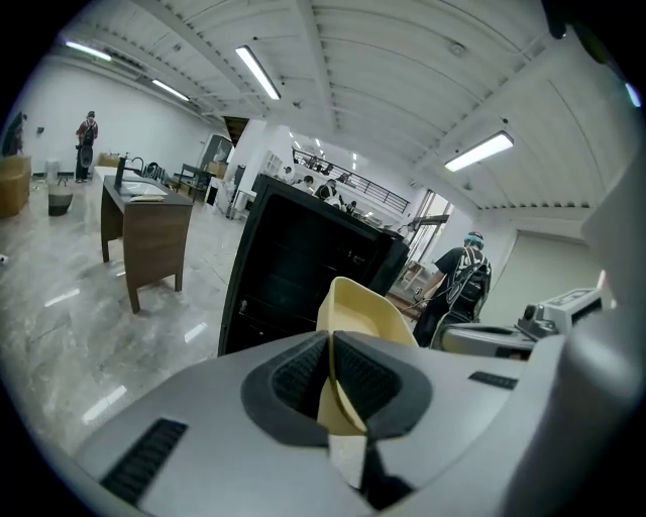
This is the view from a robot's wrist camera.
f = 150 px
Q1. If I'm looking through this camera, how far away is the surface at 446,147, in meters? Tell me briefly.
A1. Seen from the camera, the surface at 446,147 lies at a depth of 1.66 m.

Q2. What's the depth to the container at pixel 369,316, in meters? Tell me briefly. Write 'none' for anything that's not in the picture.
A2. The camera is separated from the container at pixel 369,316 by 0.19 m.

